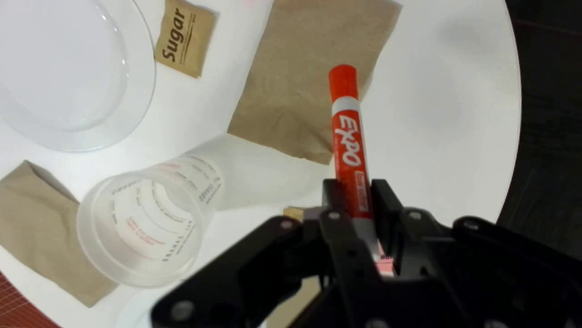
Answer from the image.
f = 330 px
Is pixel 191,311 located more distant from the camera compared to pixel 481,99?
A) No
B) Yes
A)
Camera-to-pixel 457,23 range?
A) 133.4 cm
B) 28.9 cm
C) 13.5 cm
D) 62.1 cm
B)
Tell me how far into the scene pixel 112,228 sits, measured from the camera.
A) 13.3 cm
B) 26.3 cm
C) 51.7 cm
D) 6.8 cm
B)
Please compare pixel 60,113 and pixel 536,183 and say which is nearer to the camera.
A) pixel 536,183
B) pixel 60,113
B)
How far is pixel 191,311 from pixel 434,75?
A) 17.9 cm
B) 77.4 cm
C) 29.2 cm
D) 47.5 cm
C)
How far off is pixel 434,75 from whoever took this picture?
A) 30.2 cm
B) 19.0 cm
A)
